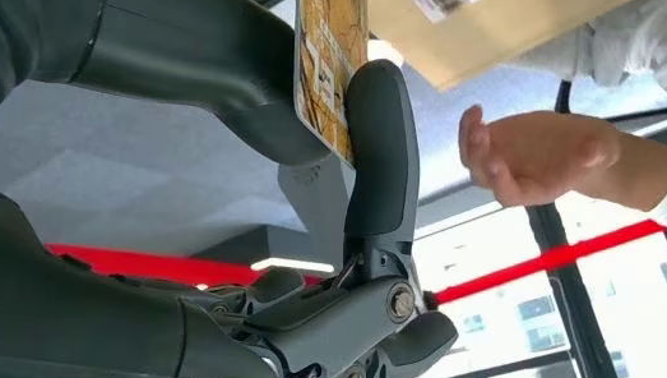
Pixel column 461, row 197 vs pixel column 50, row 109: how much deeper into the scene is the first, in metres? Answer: 1.67
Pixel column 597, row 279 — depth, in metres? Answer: 2.86
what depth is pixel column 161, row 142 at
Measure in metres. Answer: 2.01
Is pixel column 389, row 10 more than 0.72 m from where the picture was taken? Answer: no
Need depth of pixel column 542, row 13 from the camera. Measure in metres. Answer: 0.55
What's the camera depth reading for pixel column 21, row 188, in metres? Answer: 2.08
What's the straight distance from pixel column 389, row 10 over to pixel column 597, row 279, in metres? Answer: 2.80
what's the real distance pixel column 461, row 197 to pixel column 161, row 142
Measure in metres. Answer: 1.98
